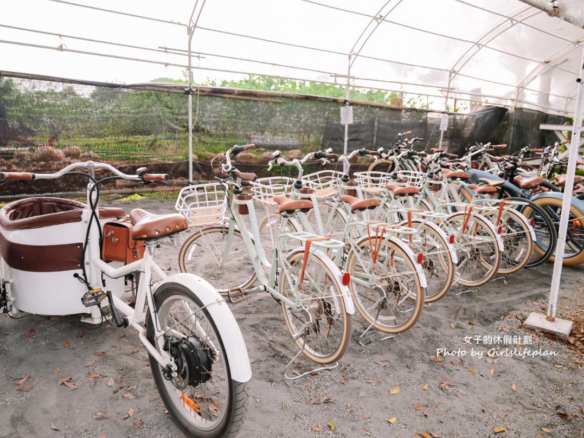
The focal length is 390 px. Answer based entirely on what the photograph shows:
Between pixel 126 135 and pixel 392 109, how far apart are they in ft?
19.2

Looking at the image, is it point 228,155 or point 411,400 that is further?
point 228,155

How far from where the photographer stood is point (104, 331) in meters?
2.67

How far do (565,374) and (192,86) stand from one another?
20.7ft

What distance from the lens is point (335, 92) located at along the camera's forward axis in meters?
13.2

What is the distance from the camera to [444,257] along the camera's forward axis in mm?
3253

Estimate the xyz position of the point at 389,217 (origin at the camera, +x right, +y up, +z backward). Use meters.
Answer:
(0.86, 0.02, -3.46)

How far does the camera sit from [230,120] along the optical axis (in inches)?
284

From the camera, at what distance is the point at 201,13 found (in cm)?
631

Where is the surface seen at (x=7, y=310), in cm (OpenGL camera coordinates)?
(-184, -59, -248)

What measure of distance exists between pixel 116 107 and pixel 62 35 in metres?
1.24

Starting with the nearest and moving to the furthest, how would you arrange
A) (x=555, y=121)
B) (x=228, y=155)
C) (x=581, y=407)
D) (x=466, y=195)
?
(x=581, y=407) < (x=228, y=155) < (x=466, y=195) < (x=555, y=121)

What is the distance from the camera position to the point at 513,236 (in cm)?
392

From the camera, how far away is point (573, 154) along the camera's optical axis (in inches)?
107

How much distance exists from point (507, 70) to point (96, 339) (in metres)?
11.2

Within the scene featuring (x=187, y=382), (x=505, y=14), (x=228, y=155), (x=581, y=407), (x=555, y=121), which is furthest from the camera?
(x=555, y=121)

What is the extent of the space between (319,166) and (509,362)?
6219 mm

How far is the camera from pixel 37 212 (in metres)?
2.73

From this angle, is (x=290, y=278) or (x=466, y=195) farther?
(x=466, y=195)

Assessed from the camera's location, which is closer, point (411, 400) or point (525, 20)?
point (411, 400)

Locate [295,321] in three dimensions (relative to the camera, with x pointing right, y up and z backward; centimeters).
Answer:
(3, -71, -267)

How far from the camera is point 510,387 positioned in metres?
2.29

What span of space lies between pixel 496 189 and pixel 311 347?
110 inches
